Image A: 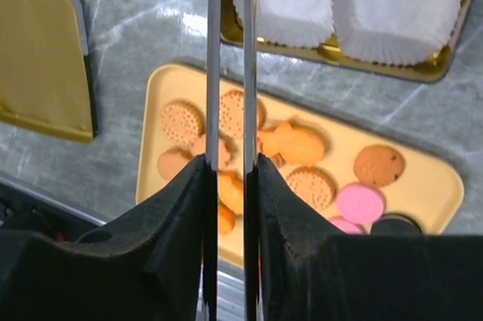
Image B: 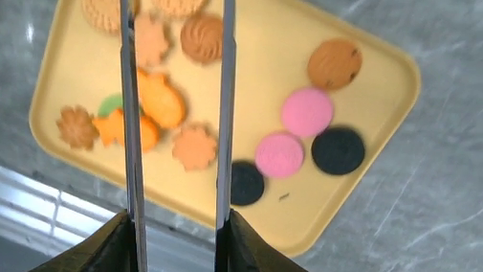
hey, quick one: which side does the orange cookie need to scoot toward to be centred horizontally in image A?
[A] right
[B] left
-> B
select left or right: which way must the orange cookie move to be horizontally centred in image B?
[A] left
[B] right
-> A
